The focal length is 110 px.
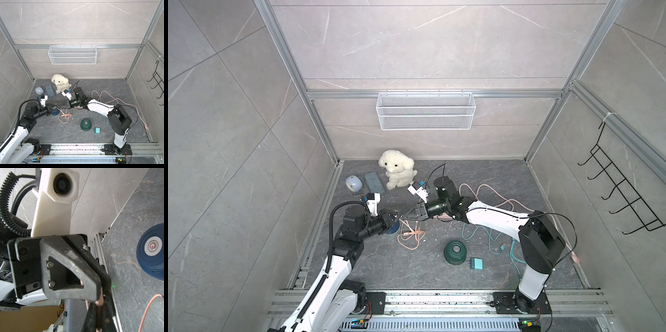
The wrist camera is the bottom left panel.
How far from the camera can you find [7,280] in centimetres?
25.3

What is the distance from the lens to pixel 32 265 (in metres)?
0.125

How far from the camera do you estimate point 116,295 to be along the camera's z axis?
1.149 feet

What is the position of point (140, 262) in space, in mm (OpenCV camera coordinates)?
(95, 19, 159)

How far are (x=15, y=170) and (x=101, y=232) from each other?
45.1cm

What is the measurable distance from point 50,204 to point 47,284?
8.0 cm

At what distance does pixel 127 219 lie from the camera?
0.384m

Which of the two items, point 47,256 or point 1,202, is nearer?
point 47,256

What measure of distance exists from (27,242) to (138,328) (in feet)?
1.000

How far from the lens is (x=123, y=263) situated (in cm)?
35.5

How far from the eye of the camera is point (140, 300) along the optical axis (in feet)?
0.858

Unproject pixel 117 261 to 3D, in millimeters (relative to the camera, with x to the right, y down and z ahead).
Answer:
(136, 41, 389)

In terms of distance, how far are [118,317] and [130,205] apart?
380 mm

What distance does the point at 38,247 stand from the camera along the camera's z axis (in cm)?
12.2

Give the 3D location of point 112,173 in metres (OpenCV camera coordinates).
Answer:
(0.132, -0.308, 0.430)

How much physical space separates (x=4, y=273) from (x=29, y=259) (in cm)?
15.2

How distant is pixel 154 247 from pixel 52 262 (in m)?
0.138

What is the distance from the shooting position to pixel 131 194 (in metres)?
0.403

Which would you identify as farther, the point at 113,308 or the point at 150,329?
the point at 113,308

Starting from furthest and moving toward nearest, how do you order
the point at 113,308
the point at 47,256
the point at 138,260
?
the point at 113,308 → the point at 138,260 → the point at 47,256

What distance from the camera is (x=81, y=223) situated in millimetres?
595

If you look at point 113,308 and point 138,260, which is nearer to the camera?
point 138,260

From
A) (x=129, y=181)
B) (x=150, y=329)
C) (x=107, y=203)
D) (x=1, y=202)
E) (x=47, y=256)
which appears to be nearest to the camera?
(x=47, y=256)
